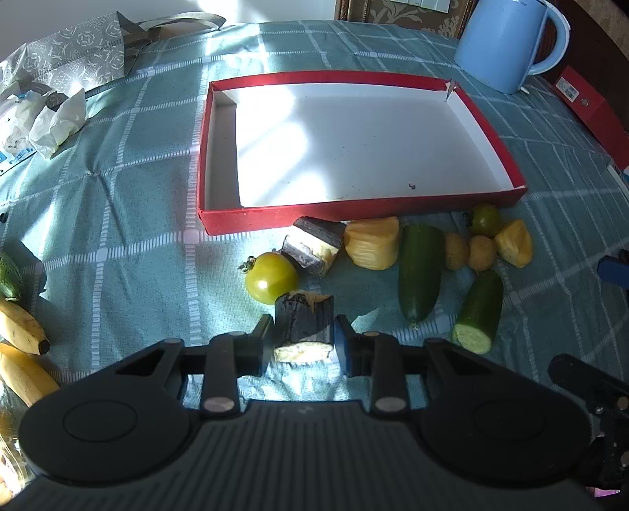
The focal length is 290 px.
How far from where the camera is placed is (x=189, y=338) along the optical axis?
0.185 meters

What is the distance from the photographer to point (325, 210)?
0.213 m

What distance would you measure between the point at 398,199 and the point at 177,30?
61.5 cm

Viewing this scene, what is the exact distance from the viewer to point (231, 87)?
0.286 meters

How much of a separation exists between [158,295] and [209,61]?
13.86 inches

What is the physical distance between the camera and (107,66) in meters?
0.309

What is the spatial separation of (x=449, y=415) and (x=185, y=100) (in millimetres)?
390

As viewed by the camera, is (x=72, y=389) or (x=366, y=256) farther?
(x=366, y=256)

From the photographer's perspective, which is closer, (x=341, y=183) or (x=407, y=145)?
(x=341, y=183)

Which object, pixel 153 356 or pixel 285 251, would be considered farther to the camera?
pixel 285 251

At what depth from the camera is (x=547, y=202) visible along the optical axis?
0.278m

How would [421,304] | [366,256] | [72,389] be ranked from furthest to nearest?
[366,256], [421,304], [72,389]

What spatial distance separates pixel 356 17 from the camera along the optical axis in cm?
52.0

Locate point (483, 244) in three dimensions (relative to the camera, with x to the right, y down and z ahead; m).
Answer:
(0.148, -0.004, 0.211)

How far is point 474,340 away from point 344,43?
489mm

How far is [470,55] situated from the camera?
397 millimetres

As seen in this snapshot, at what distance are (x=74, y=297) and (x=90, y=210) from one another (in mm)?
90

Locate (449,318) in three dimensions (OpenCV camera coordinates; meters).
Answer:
(0.113, 0.054, 0.205)

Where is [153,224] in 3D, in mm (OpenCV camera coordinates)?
(-129, -21, 225)

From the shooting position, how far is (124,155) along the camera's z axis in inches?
10.41

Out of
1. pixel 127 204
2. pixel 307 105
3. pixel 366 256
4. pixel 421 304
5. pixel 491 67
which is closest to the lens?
pixel 421 304

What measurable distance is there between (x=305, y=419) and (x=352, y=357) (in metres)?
0.047

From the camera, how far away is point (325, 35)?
0.431 m
